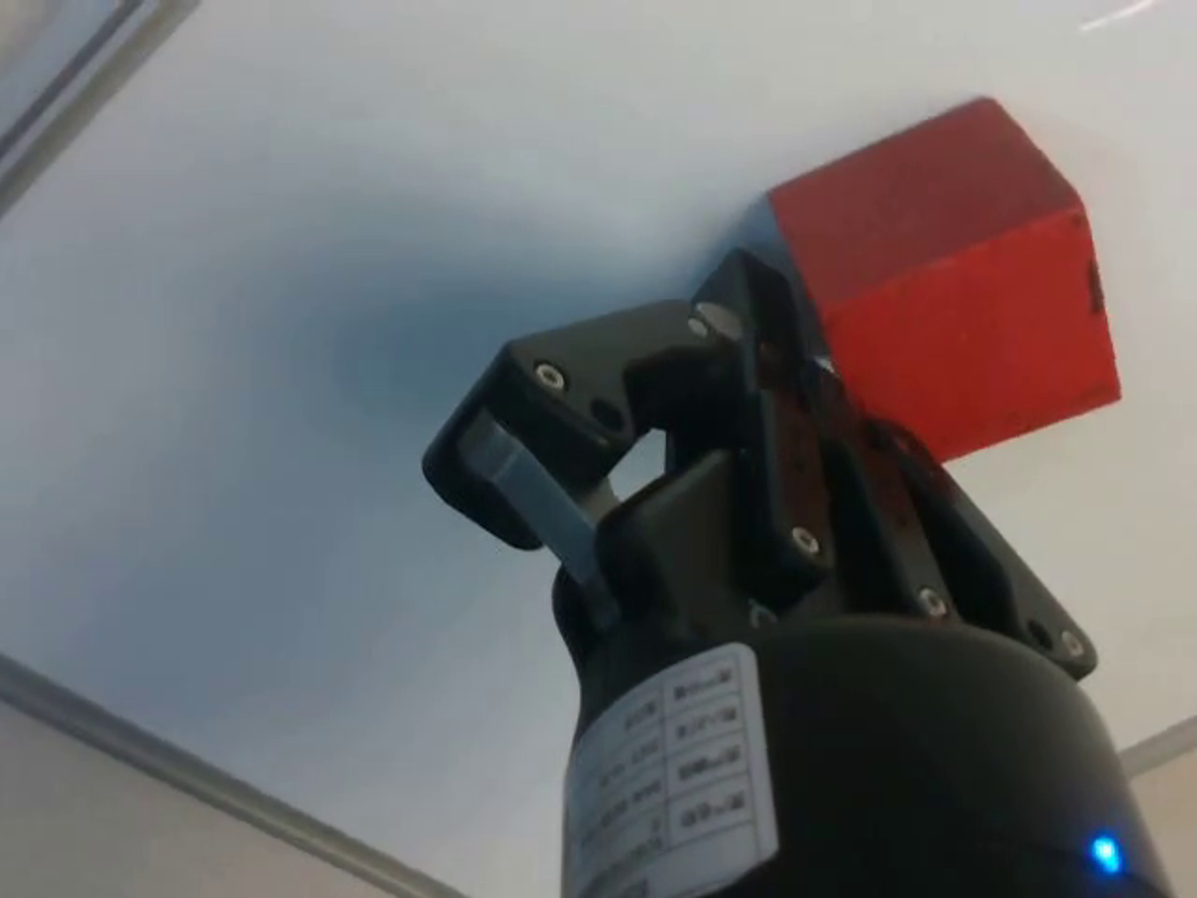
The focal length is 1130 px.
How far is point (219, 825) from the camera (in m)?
0.403
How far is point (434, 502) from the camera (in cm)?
30.2
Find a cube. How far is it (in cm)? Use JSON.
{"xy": [943, 281], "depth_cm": 20.1}
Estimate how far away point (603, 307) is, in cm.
26.6
